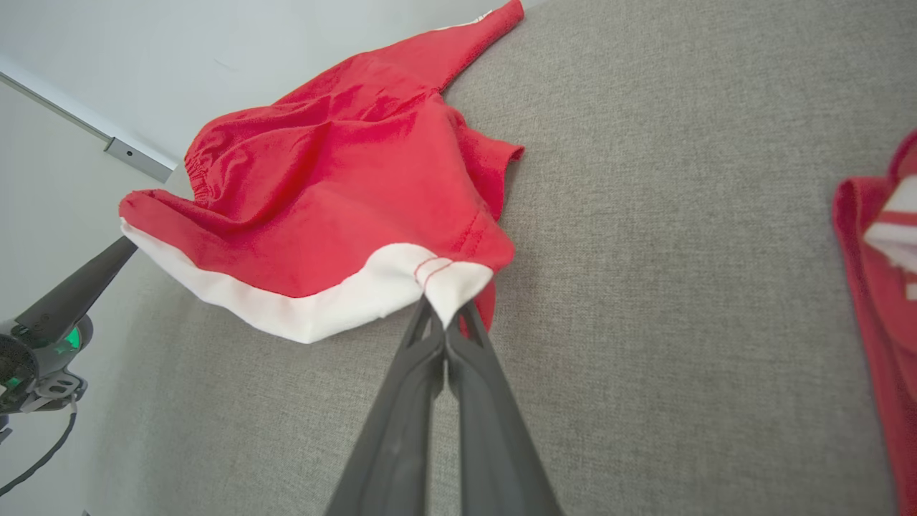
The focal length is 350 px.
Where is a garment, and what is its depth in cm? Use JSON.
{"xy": [335, 223], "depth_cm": 19.4}
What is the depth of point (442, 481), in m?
0.134
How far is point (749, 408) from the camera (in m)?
0.101
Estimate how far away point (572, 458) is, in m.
0.117
